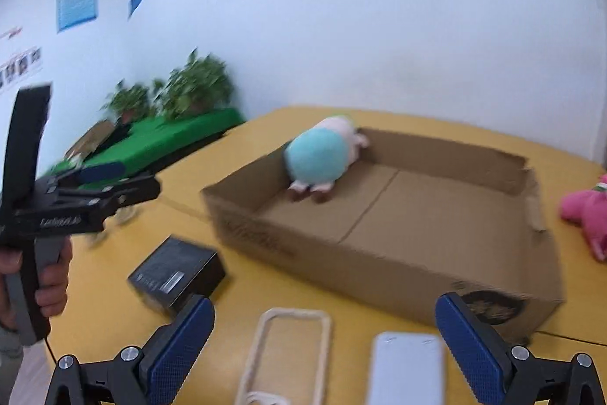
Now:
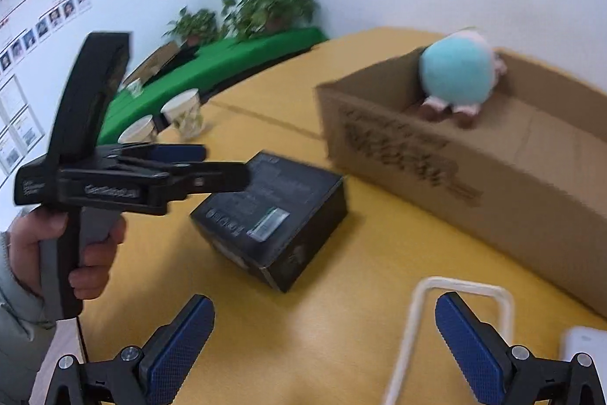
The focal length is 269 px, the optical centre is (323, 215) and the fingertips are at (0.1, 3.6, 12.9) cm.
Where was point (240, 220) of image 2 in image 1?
[157, 280]
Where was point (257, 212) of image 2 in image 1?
[166, 274]
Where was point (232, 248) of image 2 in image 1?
[152, 298]
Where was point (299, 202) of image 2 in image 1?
[190, 267]
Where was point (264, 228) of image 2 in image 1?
[170, 284]
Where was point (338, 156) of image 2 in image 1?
[221, 237]
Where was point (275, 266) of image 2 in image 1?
[176, 305]
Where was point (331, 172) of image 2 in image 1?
[210, 249]
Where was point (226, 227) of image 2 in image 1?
[148, 285]
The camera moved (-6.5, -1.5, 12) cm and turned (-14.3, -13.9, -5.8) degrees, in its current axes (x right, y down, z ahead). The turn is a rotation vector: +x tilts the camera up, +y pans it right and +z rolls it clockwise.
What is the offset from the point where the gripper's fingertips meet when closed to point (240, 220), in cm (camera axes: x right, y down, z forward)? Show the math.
Match in image 1: (157, 280)
Lens distortion: too large to triangulate
Estimated depth ≈ 19.2 cm
Right of the camera ≈ -6.1 cm
Down from the camera ≈ 0.4 cm
From the fingertips = (right, down, depth) - fingertips = (-6.1, 0.4, 19.2) - (0.1, 3.6, 12.9) = (-6.2, -3.2, 6.3) cm
Between the fingers? no
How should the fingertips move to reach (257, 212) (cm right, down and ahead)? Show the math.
Match in image 1: (166, 274)
Lens distortion: too large to triangulate
Estimated depth ≈ 19.4 cm
Right of the camera = (x - centre x) × depth / focal length = (257 - 323) × 19.4 / 269 = -4.8 cm
Down from the camera = (y - centre y) × depth / focal length = (212 - 215) × 19.4 / 269 = -0.2 cm
From the fingertips = (right, down, depth) - fingertips = (-4.8, -0.2, 19.4) - (0.1, 3.6, 12.9) = (-4.9, -3.8, 6.5) cm
Between the fingers? no
